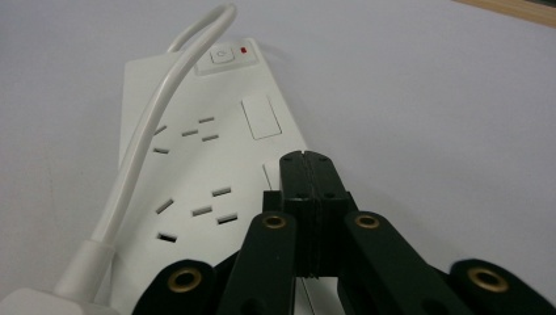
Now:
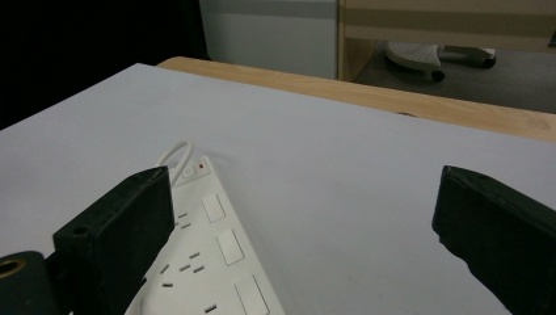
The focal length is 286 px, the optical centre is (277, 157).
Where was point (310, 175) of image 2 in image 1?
[413, 97]
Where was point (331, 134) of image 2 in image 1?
[445, 44]
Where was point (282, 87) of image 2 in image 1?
out of view
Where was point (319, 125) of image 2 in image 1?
[425, 29]
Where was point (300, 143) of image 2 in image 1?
[396, 50]
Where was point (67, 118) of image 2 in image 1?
out of view
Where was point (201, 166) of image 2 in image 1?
[243, 50]
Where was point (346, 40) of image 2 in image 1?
out of view
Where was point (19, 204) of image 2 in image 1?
out of view
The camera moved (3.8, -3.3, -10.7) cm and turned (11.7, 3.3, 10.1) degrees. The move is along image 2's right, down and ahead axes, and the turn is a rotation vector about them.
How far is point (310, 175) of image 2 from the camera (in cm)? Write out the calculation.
Match in image 1: (413, 97)
Lens distortion: small
With the camera's turn undone = (413, 97) rotated by (-11.7, -3.3, -10.1) degrees = (383, 137)
Disparity in x = 383 - 310 = 73 px
Pixels from centre = 383 - 277 = 106 px
Depth = (focal length * move right - pixels from centre * move ahead) / disparity = (286 * 3.8 - 106 * (-10.7)) / 73 = (1086.8 - (-1134.2)) / 73 = 2221 / 73 = 30.4 cm
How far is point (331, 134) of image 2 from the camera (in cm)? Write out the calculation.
Match in image 1: (445, 44)
Lens distortion: small
With the camera's turn undone = (445, 44) rotated by (-11.7, -3.3, -10.1) degrees = (399, 86)
Disparity in x = 399 - 331 = 68 px
Pixels from centre = 399 - 277 = 122 px
Depth = (focal length * move right - pixels from centre * move ahead) / disparity = (286 * 3.8 - 122 * (-10.7)) / 68 = (1086.8 - (-1305.4)) / 68 = 2392.2 / 68 = 35.2 cm
